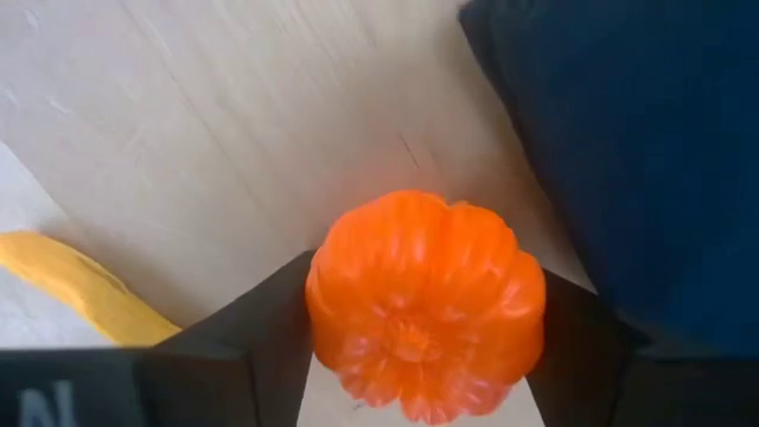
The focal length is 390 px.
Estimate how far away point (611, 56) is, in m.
0.08
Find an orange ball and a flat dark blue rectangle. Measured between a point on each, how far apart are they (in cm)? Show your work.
Orange ball: pixel (423, 301), depth: about 7.2 cm
Flat dark blue rectangle: pixel (642, 154), depth: about 8.2 cm
Offset in the image plane: about 5.6 cm
Depth offset = 8.2 - 7.2 = 1.0 cm
Total distance = sqrt(offset in the image plane^2 + depth offset^2) = sqrt(5.6^2 + 1.0^2) = 5.7 cm
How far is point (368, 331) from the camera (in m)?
0.07
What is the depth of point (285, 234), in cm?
10.9
